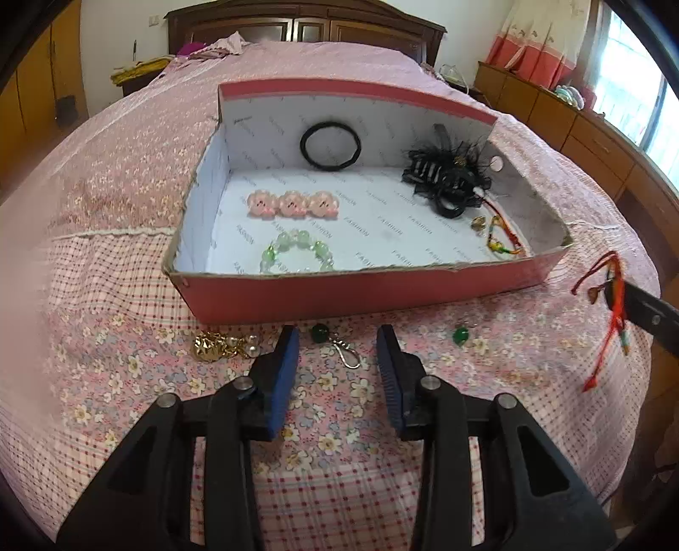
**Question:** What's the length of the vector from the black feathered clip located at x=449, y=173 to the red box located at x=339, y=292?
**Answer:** 15.2 cm

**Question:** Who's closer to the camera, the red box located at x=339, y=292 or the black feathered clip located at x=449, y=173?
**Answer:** the red box

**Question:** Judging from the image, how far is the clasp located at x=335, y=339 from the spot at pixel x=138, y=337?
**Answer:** 11.3 cm

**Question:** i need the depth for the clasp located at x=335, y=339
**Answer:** 13.3 cm

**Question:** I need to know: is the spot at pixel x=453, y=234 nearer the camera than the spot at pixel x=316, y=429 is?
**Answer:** nope

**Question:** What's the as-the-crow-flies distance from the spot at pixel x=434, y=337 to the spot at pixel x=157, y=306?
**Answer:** 16.5 cm

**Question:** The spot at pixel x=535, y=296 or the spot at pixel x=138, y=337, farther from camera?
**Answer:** the spot at pixel x=535, y=296

